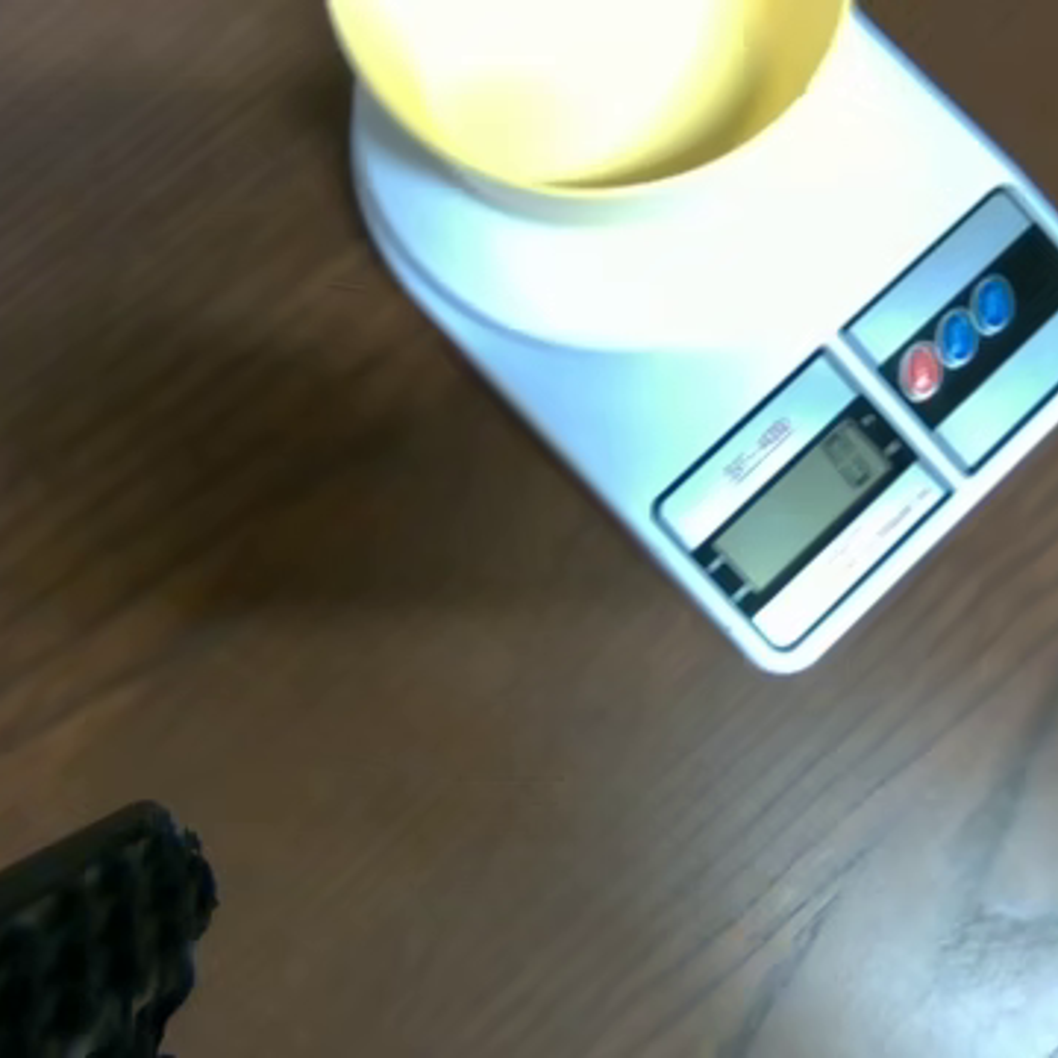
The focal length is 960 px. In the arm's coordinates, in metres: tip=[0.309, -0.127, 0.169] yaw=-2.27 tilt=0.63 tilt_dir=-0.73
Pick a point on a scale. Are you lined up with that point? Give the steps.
Scale: at (789, 348)
Spot straight below the gripper: (635, 758)
Gap right in the image ≈ 0.041 m
Gap up in the image ≈ 0.113 m
Image right, in the arm's axes = (cos(yaw), sin(yaw)) = (cos(-2.27), sin(-2.27)) = (-0.644, -0.765)
Image up, in the arm's axes = (-sin(yaw), cos(yaw)) = (0.765, -0.644)
Move = gap right × image right + gap up × image up = 0.041 × (-0.644, -0.765) + 0.113 × (0.765, -0.644) = (0.060, -0.104) m
Target = tip + move = (0.309, -0.127) + (0.060, -0.104) = (0.369, -0.231) m
Length of the move = √(0.060² + (-0.104)²) = 0.120 m
Lined up (within 0.02 m)? 0.120 ≥ 0.02, so no
